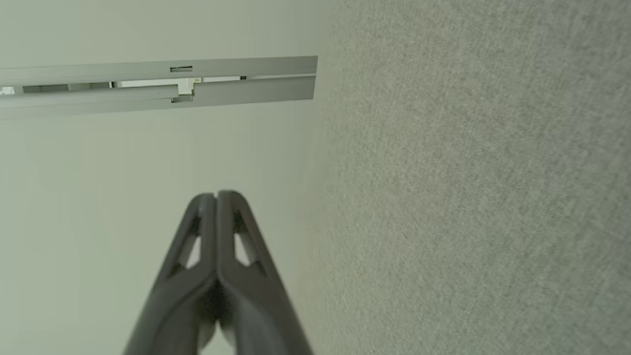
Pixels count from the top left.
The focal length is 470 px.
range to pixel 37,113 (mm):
689
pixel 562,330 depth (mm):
187
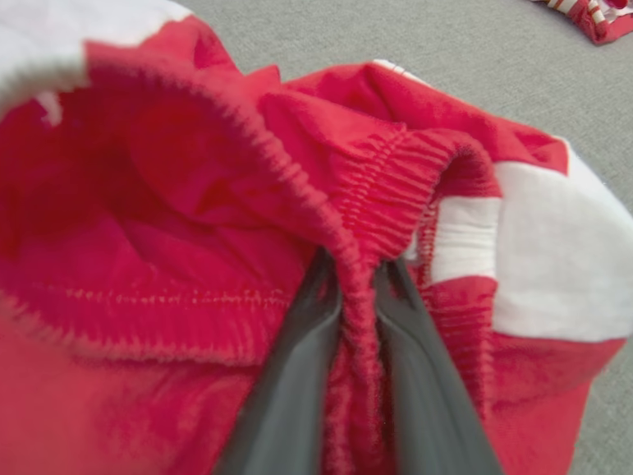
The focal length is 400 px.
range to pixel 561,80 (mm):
236
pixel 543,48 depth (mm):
256
